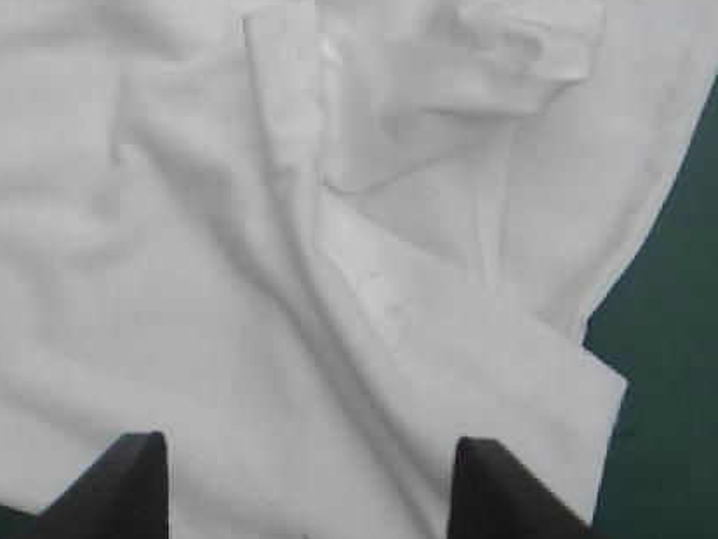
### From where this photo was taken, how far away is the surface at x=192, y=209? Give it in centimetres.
about 30 cm

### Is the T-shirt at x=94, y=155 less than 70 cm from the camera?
yes

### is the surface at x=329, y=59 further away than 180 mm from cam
yes

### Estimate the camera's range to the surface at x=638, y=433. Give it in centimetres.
about 29 cm

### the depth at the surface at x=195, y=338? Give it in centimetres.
about 31 cm

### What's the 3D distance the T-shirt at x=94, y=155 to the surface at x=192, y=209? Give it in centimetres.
about 4 cm

